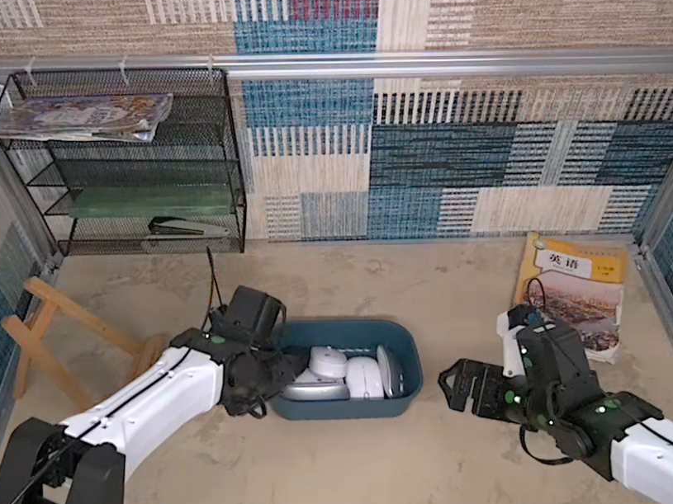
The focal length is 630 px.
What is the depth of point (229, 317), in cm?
73.9
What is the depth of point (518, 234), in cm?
125.5
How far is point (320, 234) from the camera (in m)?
1.253
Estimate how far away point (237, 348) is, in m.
0.670
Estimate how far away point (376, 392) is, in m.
0.975
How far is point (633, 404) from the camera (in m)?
0.621
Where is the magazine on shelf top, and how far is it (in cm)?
(77, 112), 91.8 cm
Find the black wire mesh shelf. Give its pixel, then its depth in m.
(179, 190), 1.138 m
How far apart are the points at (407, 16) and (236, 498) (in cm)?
75.2
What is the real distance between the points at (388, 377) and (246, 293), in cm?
32.5
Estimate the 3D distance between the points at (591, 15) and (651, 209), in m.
0.435
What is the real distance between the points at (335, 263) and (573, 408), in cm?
61.9
